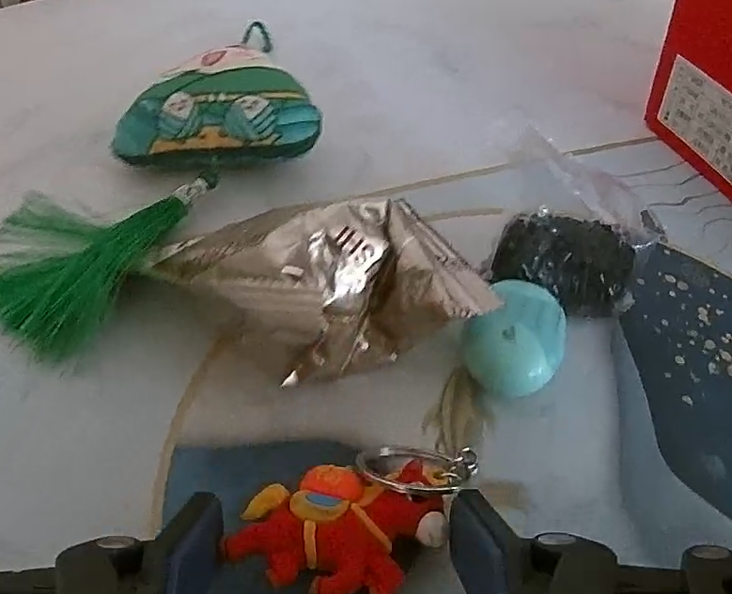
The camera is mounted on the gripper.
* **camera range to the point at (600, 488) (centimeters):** 18.9
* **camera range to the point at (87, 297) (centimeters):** 21.3
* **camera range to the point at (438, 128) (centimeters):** 32.3
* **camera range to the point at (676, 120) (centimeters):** 32.8
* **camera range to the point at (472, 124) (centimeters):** 32.9
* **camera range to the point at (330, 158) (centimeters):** 29.8
